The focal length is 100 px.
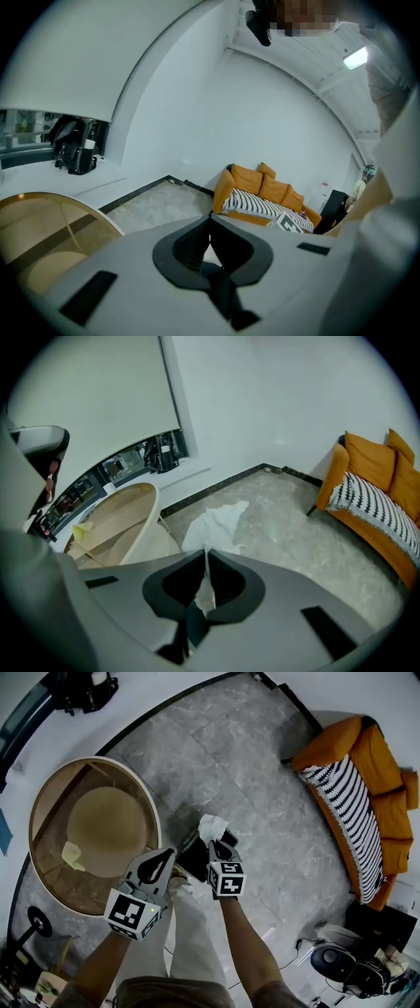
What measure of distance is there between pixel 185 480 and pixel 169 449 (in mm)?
283

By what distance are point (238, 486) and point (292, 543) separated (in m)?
0.753

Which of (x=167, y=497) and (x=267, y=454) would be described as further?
(x=267, y=454)

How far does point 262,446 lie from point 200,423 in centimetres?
87.3

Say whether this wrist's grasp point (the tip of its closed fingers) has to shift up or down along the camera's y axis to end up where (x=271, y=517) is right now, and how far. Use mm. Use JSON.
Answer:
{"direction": "down", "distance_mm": 54}

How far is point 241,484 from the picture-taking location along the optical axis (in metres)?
1.104

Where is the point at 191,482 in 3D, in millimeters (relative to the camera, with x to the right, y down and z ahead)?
(-147, -185, 861)

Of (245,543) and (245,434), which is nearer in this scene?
(245,543)

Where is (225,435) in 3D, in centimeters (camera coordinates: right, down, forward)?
(15.0, -59.9, 77.7)

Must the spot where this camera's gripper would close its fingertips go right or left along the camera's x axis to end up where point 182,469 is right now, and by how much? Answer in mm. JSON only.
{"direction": "left", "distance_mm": 204}

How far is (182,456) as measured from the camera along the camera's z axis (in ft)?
3.146

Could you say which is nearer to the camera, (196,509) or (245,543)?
(245,543)

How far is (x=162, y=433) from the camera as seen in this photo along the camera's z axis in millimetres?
625

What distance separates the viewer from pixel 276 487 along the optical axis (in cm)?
94.6

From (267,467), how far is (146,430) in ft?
4.791

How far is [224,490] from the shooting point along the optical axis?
1054mm

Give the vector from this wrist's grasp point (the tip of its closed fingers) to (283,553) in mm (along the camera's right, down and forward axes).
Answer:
(449, 248, 357)

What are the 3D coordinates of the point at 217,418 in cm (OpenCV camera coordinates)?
(7.3, -68.5, 66.1)

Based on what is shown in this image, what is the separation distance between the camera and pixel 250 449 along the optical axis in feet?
3.318

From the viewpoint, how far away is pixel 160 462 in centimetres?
65.8

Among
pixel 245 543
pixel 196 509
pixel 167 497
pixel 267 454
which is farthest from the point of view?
pixel 267 454

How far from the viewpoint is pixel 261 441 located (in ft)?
3.367

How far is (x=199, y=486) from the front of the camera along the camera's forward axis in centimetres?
92.0

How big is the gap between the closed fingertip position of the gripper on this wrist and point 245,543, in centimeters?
56.4

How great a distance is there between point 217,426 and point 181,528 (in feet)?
2.900

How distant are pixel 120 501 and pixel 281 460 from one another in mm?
1690

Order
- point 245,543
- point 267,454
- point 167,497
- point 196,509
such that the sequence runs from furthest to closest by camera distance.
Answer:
point 267,454 → point 196,509 → point 167,497 → point 245,543
